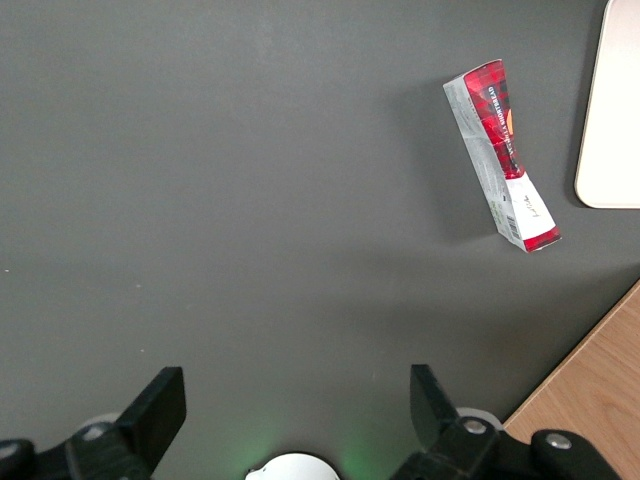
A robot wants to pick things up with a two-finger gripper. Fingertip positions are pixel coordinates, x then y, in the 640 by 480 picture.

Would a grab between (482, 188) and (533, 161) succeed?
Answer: Yes

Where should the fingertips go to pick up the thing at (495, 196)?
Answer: [[485, 209], [543, 173]]

